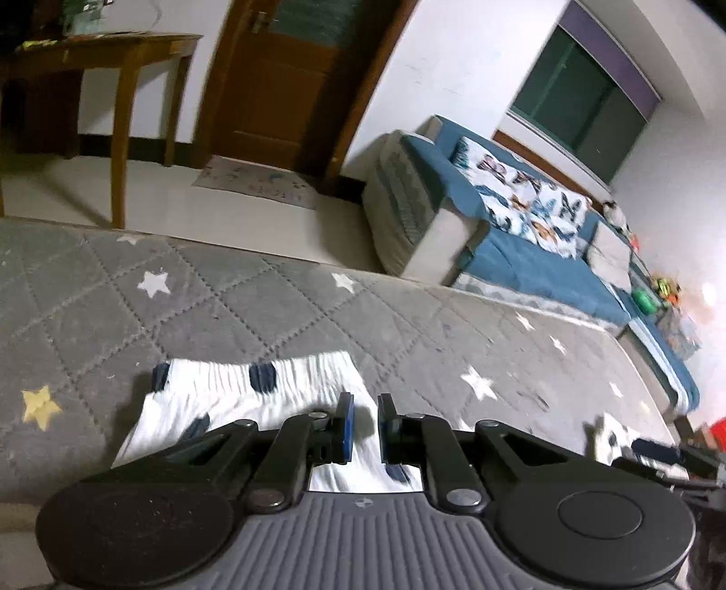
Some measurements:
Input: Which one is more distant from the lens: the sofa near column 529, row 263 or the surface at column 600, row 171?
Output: The surface at column 600, row 171
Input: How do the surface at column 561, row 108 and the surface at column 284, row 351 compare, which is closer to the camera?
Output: The surface at column 284, row 351
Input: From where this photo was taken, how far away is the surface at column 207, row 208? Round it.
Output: 5 ft
